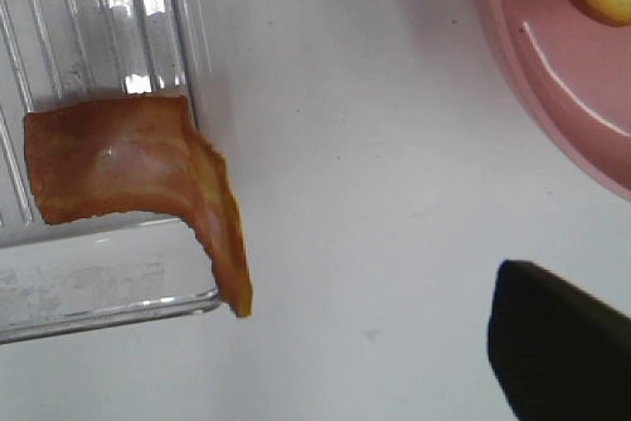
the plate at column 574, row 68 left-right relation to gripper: Right
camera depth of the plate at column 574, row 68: 0.210 m
